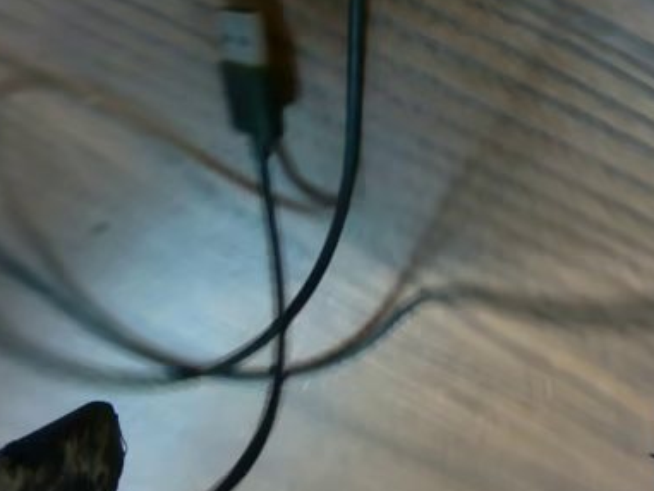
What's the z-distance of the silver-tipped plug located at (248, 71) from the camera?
13.8 cm
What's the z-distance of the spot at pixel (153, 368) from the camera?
20.9 cm
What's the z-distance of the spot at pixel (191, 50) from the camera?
14.1 cm
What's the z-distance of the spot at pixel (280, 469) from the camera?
23.5 cm
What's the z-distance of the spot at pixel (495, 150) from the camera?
14.3 cm
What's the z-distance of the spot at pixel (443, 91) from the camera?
13.7 cm
